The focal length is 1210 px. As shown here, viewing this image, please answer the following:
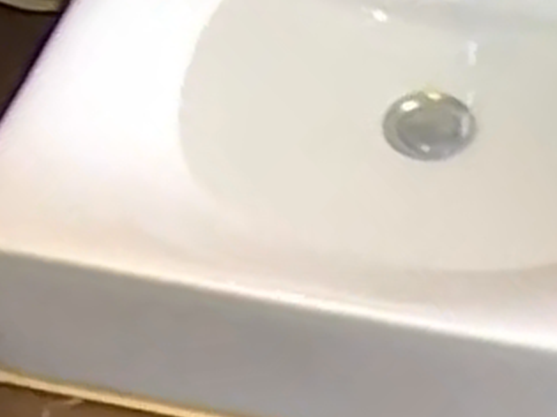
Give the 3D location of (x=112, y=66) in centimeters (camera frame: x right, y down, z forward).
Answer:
(-10.2, -8.8, 75.9)

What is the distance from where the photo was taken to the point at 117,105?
745mm

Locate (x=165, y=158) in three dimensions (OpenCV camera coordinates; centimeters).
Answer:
(-6.8, -3.0, 73.7)

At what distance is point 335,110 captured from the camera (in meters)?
0.797

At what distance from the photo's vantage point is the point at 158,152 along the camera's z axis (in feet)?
2.418

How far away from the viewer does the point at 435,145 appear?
80.1cm

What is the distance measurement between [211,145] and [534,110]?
220 mm

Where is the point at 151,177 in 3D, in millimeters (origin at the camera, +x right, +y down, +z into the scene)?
(-75, -18, 725)

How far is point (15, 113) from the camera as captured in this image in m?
0.716

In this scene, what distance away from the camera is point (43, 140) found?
716 mm

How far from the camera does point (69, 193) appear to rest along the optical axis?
702 millimetres

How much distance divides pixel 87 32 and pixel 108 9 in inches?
1.03

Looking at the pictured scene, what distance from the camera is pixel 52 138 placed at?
2.359ft

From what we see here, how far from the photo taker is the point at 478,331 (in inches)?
24.21

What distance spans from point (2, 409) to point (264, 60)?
27.3 centimetres

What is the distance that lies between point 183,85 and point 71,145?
0.304 feet
